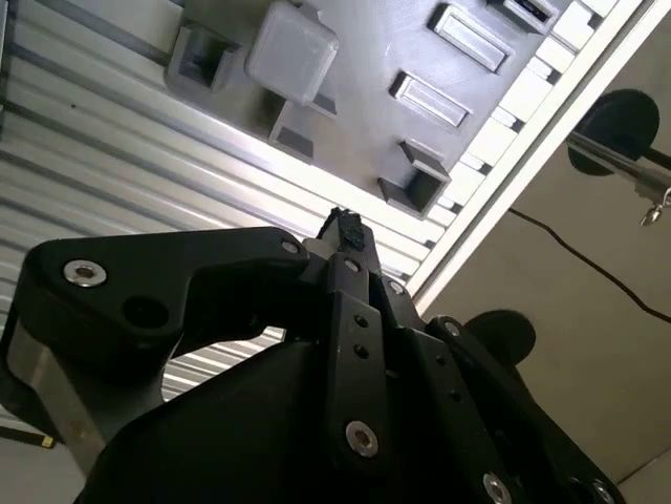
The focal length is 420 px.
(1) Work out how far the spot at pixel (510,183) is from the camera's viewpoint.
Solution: 341 mm.
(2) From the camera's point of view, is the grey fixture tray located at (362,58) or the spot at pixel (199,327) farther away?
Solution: The grey fixture tray located at (362,58).
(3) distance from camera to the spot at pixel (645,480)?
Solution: 2067 mm.
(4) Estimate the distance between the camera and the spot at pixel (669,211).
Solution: 1282 mm.
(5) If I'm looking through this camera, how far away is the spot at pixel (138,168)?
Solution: 315 mm.
